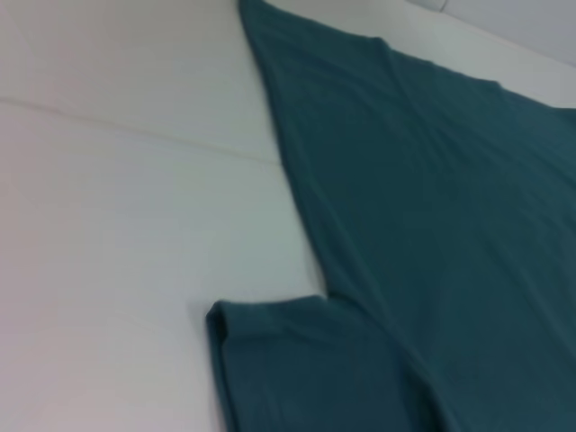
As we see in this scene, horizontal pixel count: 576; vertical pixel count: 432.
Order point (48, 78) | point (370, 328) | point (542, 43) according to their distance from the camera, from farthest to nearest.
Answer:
point (542, 43) > point (48, 78) > point (370, 328)

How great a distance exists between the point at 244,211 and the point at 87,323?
0.124 meters

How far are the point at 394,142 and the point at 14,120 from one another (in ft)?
0.993

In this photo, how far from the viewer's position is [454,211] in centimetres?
43.2

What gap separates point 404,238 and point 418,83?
0.315 m

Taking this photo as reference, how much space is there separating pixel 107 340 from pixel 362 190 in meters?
0.226

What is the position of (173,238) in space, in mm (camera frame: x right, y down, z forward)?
(-57, 10, 286)

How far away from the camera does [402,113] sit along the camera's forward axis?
54.0 centimetres

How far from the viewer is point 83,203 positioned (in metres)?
0.278

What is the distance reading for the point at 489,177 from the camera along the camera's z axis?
1.666ft

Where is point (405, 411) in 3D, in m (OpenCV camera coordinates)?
(0.058, 0.091, 0.261)

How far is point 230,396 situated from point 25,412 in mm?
77

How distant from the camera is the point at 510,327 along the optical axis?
34.3 cm

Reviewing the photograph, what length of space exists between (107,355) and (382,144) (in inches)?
12.48

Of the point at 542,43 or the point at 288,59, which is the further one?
the point at 542,43

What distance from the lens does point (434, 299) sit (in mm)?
333

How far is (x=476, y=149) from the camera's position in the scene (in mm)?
547

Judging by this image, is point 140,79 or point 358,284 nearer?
point 358,284

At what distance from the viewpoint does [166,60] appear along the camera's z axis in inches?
16.86

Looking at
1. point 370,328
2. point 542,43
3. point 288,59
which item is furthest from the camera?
point 542,43

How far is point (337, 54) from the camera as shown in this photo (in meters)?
0.588

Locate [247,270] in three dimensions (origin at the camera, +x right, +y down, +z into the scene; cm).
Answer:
(-1.9, 2.7, 29.0)

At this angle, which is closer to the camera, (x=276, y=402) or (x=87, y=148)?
(x=276, y=402)
